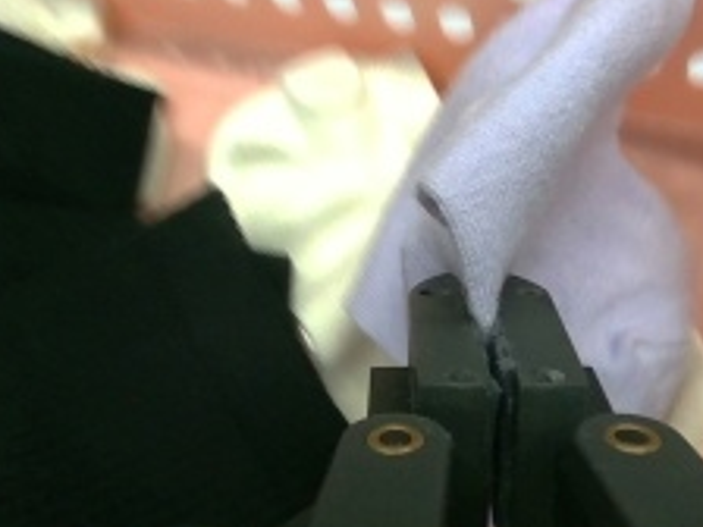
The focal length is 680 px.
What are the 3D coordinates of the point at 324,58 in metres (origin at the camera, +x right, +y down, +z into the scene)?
(-0.006, -0.052, 0.176)

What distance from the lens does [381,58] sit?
0.589 ft

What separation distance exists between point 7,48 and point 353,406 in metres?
0.110

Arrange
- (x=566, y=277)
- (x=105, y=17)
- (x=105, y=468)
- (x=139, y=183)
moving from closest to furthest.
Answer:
1. (x=566, y=277)
2. (x=105, y=468)
3. (x=139, y=183)
4. (x=105, y=17)

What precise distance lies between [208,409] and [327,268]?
0.042 metres

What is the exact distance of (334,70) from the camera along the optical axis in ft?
0.569

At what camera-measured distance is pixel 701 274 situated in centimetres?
15.2

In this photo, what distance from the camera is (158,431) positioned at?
14.0 cm

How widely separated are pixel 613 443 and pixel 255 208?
0.118m

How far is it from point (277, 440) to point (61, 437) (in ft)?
0.136

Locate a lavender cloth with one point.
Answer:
(541, 158)

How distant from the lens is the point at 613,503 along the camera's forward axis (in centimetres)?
5.8

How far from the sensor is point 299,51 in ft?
0.622

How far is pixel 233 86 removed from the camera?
0.193 meters

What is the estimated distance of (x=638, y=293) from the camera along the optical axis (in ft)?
0.377

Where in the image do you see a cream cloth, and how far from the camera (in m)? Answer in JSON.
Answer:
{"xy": [305, 177], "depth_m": 0.169}

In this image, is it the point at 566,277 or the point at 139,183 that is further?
the point at 139,183

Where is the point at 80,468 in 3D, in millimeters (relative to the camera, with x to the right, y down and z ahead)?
(-52, 40, 136)

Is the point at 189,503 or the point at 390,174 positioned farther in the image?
the point at 390,174
